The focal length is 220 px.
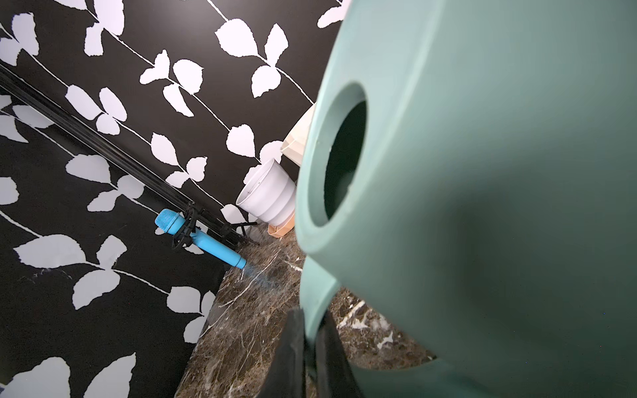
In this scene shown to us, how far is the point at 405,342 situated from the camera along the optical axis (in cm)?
18.4

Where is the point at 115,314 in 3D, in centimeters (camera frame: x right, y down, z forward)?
(-43.5, 25.2, 49.3)

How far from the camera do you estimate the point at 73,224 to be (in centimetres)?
53.4

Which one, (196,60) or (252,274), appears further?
(196,60)

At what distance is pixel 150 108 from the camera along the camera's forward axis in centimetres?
64.6

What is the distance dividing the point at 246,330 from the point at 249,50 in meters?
0.597

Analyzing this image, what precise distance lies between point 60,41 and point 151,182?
15.21 inches

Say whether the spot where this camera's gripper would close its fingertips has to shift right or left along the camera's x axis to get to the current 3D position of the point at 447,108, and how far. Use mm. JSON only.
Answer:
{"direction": "right", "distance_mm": 25}

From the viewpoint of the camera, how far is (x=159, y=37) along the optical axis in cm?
56.2

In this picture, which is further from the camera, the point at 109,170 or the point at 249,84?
the point at 109,170

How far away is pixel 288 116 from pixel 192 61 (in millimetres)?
279

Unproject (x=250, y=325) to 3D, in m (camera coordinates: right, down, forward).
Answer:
(-0.107, 0.216, 0.388)

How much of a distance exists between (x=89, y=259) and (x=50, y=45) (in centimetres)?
53.0

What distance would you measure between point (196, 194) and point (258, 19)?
0.537 meters

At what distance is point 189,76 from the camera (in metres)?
0.604

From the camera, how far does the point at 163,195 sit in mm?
748

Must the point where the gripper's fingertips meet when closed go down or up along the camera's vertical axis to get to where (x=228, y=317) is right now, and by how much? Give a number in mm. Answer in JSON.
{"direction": "down", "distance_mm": 197}

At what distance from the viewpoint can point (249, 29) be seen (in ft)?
1.817

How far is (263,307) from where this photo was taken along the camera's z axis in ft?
1.284

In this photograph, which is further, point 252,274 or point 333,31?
point 333,31

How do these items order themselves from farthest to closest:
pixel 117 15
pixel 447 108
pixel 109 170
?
pixel 109 170 > pixel 117 15 > pixel 447 108

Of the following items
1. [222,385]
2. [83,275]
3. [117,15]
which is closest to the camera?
[222,385]

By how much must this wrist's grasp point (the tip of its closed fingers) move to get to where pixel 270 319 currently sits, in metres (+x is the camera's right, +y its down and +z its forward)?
(-0.068, 0.137, 0.258)

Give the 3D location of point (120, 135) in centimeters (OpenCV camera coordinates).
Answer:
(-58.9, -16.5, 68.5)

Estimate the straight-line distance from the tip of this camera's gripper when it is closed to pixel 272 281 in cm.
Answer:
35.5

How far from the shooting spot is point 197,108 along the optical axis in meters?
0.644

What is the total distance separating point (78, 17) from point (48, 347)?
688mm
